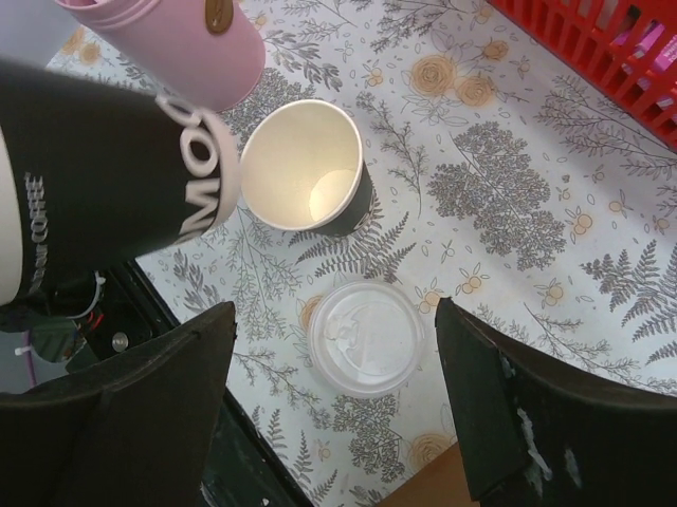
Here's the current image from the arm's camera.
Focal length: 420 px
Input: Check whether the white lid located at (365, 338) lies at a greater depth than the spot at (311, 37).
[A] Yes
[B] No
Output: B
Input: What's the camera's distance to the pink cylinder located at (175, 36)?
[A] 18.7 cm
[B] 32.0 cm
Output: B
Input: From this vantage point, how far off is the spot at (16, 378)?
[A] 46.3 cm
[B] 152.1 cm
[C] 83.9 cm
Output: A
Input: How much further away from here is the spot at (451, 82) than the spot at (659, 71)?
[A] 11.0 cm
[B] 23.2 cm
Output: A
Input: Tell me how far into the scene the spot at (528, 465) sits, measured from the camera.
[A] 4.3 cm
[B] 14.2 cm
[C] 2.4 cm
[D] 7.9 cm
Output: D
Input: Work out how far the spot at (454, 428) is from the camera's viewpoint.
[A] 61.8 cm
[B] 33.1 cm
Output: B
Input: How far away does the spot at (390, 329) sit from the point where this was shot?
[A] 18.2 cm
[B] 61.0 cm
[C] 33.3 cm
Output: C
